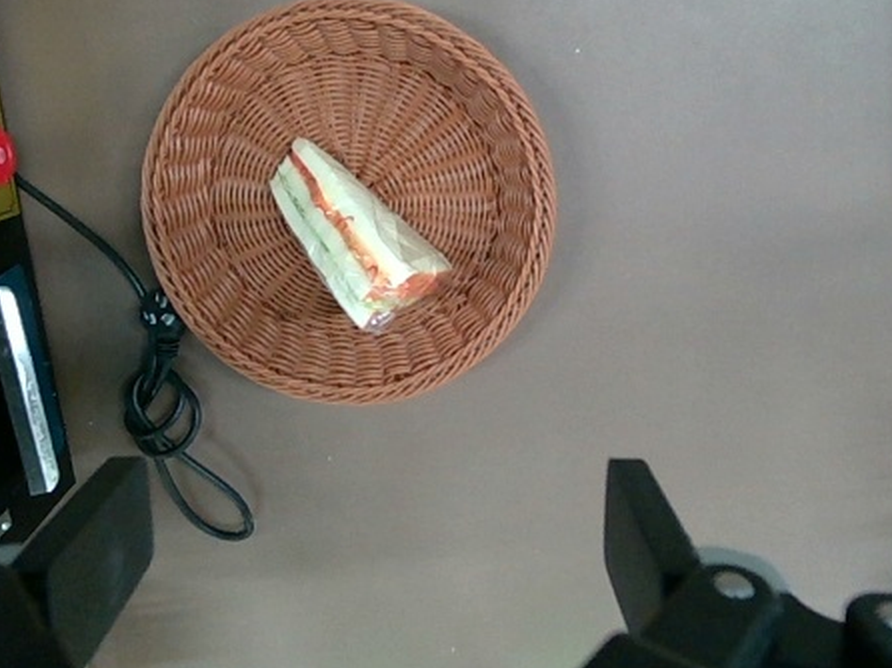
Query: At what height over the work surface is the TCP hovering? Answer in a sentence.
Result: The drop is 0.446 m.
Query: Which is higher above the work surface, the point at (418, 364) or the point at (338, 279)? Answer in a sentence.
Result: The point at (338, 279) is higher.
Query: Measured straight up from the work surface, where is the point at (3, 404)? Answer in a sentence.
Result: Its height is 0.081 m.
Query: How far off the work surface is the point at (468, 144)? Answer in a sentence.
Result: Its height is 0.016 m.
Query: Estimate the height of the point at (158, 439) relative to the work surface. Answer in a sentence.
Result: Its height is 0.017 m.
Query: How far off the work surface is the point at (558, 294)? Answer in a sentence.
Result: It's 0.000 m up.
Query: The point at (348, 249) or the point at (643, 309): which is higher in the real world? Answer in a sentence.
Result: The point at (348, 249) is higher.
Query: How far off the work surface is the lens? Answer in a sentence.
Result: The camera is at 0.596 m.
